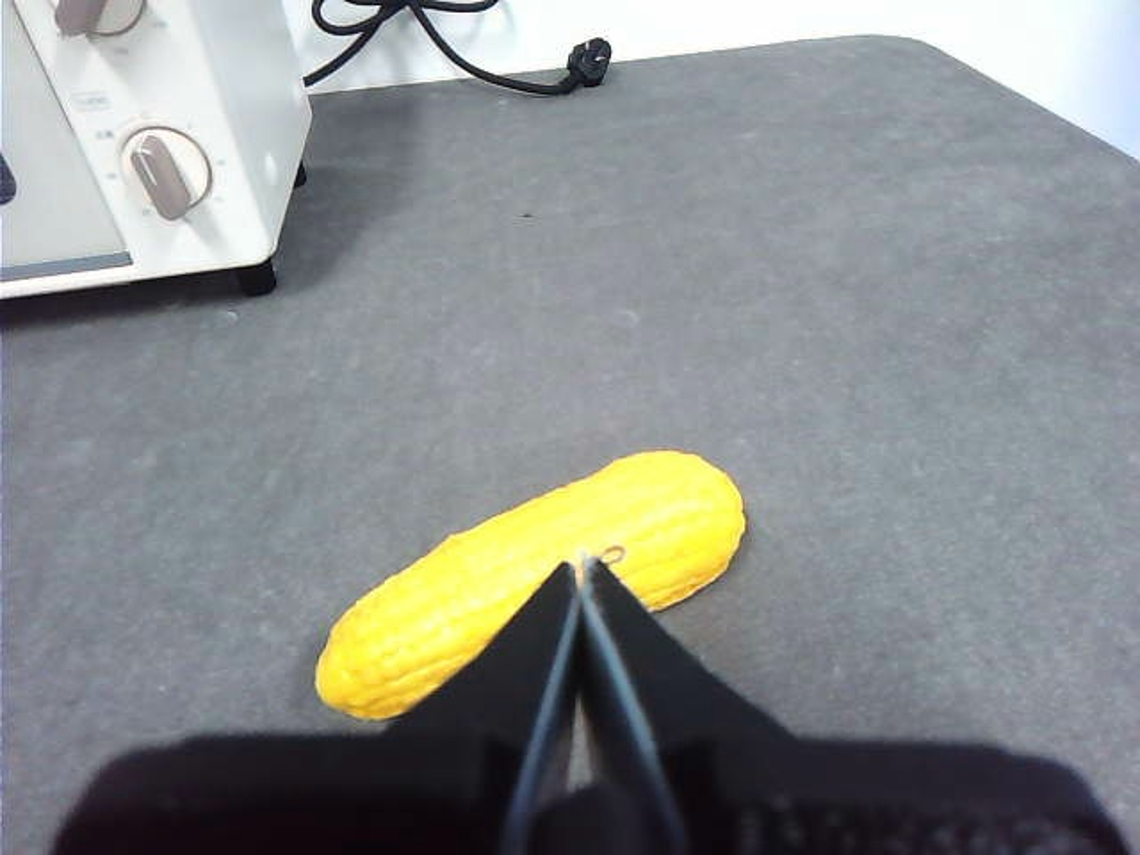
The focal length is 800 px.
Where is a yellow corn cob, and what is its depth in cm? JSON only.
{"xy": [663, 506], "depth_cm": 23.9}
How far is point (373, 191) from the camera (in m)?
0.526
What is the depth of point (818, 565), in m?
0.269
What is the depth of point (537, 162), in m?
0.551
